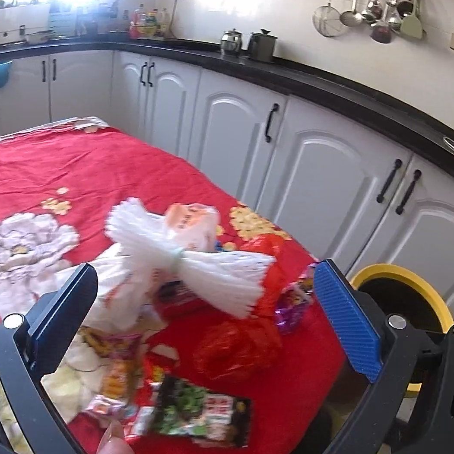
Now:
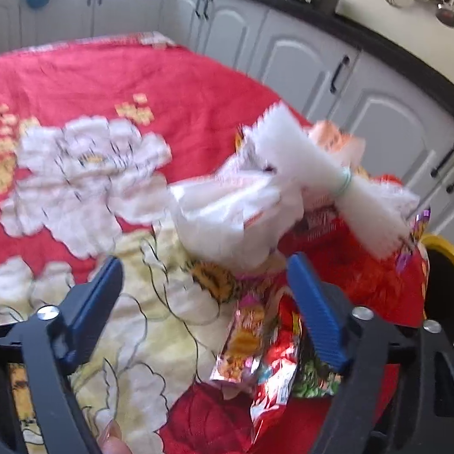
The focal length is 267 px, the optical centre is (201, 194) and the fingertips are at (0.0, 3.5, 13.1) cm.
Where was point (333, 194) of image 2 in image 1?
[169, 270]
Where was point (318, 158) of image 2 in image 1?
[149, 245]
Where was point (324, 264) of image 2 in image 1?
[202, 324]
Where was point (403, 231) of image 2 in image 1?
[251, 294]
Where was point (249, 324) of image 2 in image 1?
[114, 373]
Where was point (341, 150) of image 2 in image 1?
[192, 227]
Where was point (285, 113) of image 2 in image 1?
[128, 208]
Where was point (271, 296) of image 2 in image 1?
[137, 352]
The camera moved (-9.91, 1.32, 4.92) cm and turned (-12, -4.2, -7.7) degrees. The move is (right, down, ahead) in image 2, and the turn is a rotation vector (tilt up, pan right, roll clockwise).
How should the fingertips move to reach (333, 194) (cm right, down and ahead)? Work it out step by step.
Same point in image 1: (169, 270)
Lens distortion: too large to triangulate
Depth ≈ 15.7 cm
Right of the camera ≈ 8.5 cm
Down from the camera ≈ 0.0 cm
Offset = (right, down, depth) - fingertips = (8.5, 0.0, 15.7) - (0.0, 3.5, 13.1) = (8.5, -3.5, 2.6) cm
Would closing now pinch that exact spot? no
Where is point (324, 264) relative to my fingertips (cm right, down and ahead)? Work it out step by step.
Same point in image 1: (202, 324)
Lens distortion: too large to triangulate
Depth ≈ 20.4 cm
Right of the camera ≈ 10.4 cm
Down from the camera ≈ 6.0 cm
Offset = (right, down, depth) - fingertips = (10.4, 6.0, 20.4) - (0.0, 3.5, 13.1) = (10.4, 2.5, 7.3) cm
Would closing now pinch that exact spot? no
